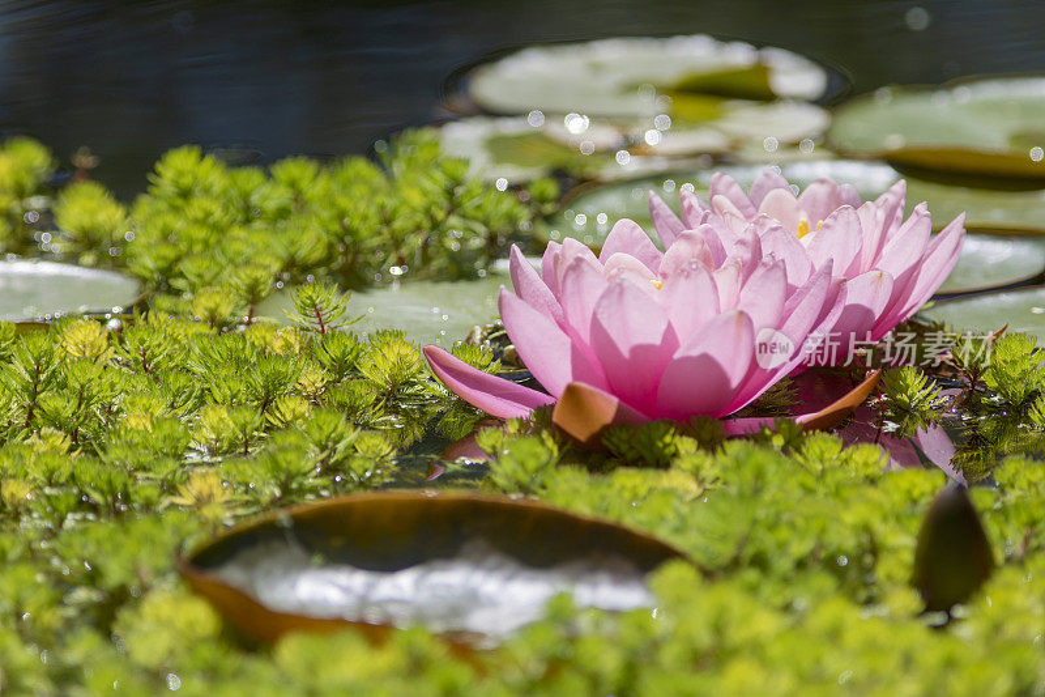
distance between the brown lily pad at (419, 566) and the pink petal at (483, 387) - 11.4 cm.
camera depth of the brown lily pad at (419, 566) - 43.9 cm.
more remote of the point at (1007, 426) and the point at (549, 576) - The point at (1007, 426).
